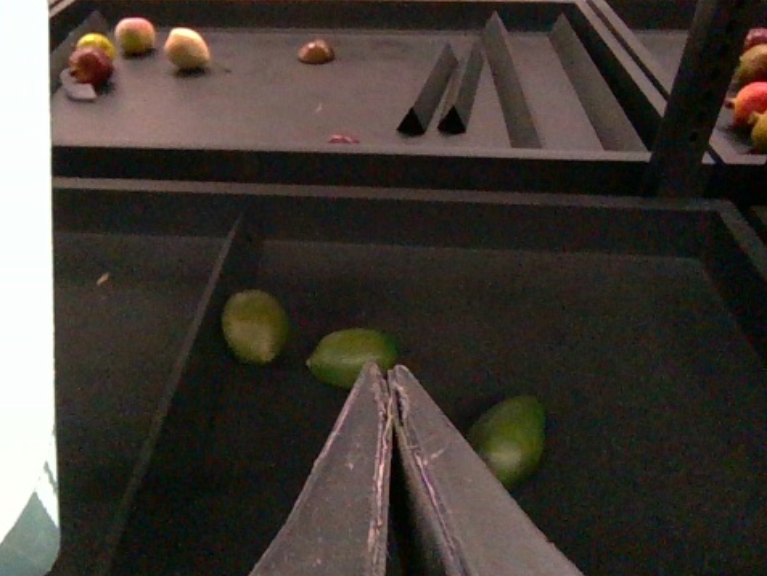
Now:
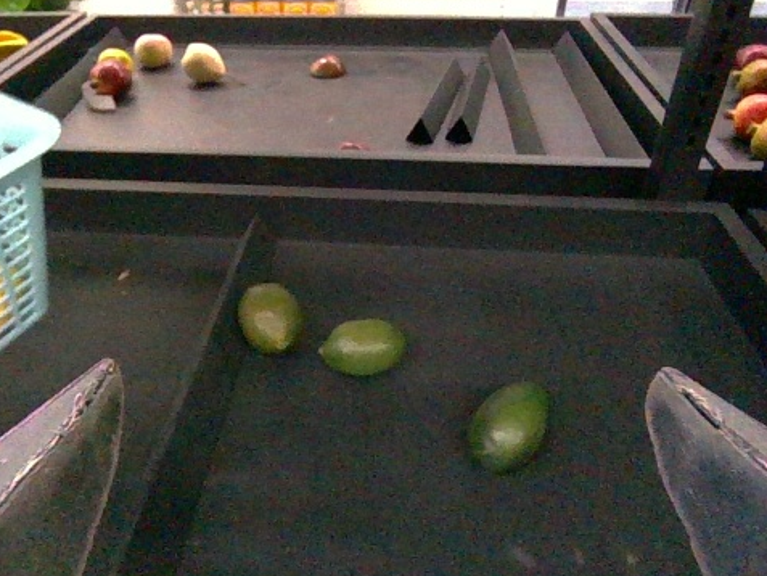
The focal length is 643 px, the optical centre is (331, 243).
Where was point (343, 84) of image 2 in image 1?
[332, 70]
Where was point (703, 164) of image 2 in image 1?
[705, 159]
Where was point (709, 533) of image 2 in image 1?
on the gripper
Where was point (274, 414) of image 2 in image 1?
[259, 431]
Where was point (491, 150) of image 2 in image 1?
[485, 143]
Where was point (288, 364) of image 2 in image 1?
[273, 377]
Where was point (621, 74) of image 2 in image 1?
[619, 61]
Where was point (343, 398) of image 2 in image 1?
[331, 413]
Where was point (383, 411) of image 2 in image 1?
hidden
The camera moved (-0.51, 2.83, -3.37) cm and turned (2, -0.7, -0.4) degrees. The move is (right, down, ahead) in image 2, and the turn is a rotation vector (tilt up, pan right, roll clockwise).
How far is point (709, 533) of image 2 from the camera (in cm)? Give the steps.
Same point in image 1: it moves with the camera, so can't triangulate
Estimated depth ≈ 8.6 cm
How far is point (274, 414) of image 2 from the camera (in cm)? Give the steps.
Same point in image 1: (259, 431)
Lens distortion: small
Corrected for the turn = (259, 431) rotated by (-2, 0.7, 0.4) degrees = (265, 455)
Parallax in y = 455 - 414 = 41 px
Pixels from centre = 455 - 243 = 212 px
Depth = (focal length × move down - pixels from centre × move ahead) / parallax = (643 × 2.83 - 212 × (-3.37)) / 41 = (1819.69 - (-714.44)) / 41 = 2534.13 / 41 = 61.8 cm
